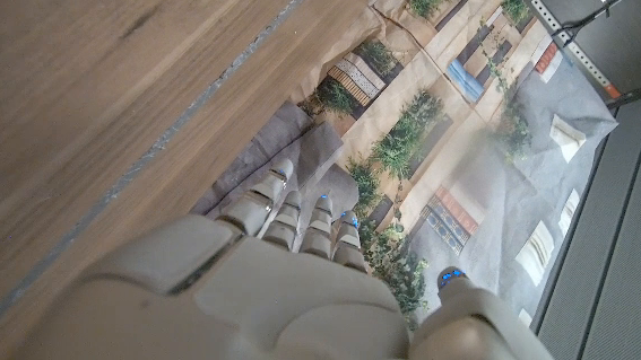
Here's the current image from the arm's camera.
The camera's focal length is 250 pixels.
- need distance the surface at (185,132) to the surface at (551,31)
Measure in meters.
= 2.512
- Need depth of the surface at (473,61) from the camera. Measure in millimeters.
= 726
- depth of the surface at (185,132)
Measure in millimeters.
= 316
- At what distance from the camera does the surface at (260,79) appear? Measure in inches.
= 16.0
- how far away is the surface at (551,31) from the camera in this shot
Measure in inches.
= 69.5
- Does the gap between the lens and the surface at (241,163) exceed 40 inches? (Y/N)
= N
